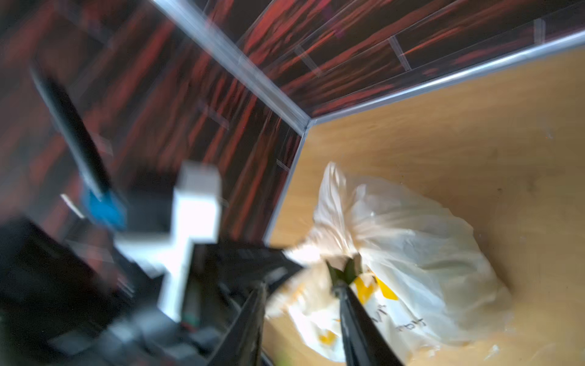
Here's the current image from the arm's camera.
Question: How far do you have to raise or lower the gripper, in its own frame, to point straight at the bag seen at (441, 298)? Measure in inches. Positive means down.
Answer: +2.6

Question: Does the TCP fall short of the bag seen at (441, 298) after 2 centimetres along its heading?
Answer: yep

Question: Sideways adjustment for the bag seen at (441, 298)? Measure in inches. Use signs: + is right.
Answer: +4.5

